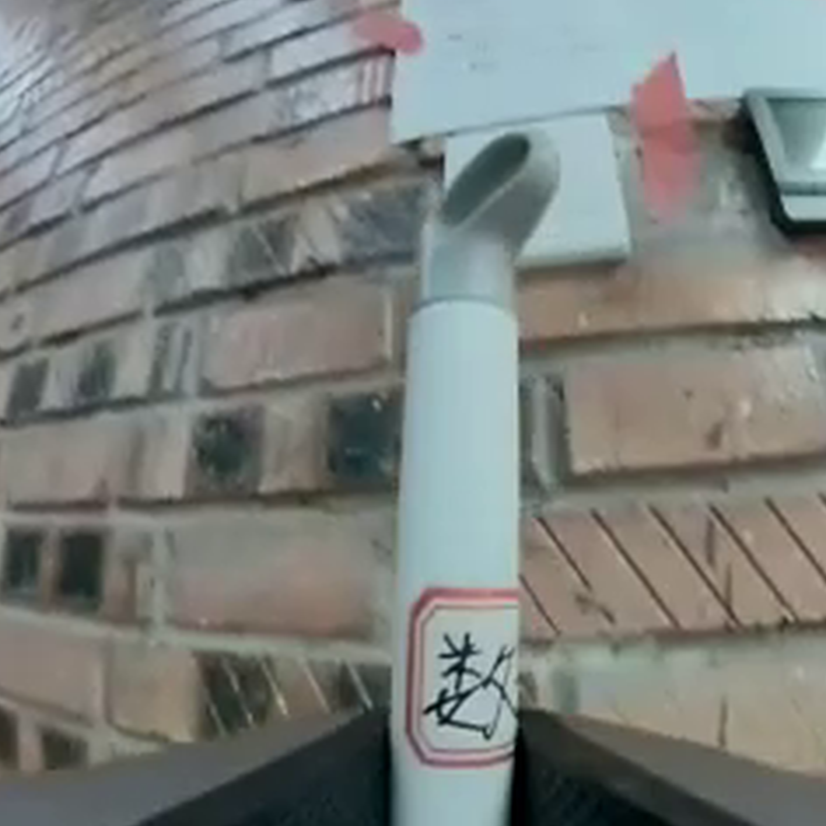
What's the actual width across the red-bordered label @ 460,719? Best guess: 0.8 inches.
